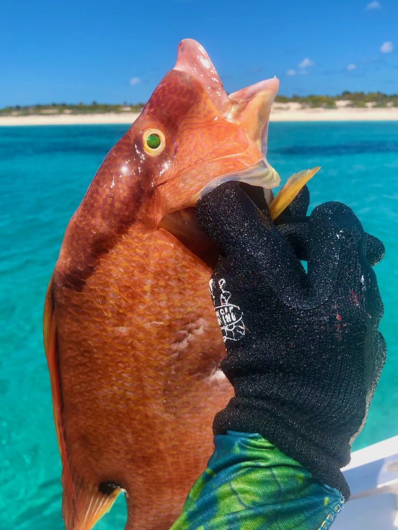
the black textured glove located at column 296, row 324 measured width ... 10 centimetres
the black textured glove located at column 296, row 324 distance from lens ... 37 centimetres
